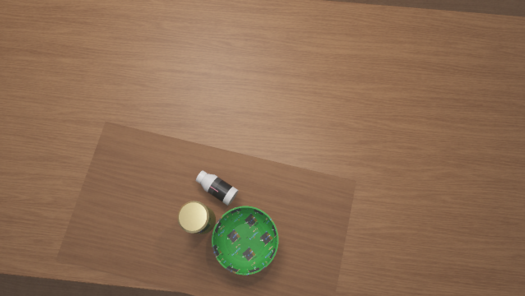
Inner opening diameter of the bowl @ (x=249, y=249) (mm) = 143 millimetres
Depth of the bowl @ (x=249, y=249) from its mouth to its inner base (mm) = 40 millimetres
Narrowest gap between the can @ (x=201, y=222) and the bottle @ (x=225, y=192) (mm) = 27 millimetres
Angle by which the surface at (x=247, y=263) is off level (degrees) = 34 deg
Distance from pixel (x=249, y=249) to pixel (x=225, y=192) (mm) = 144 millimetres
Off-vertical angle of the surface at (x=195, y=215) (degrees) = 90 deg
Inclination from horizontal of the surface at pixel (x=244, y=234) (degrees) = 0 deg
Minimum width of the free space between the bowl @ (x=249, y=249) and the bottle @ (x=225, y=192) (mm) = 16 millimetres
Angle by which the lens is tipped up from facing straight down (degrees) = 14 deg
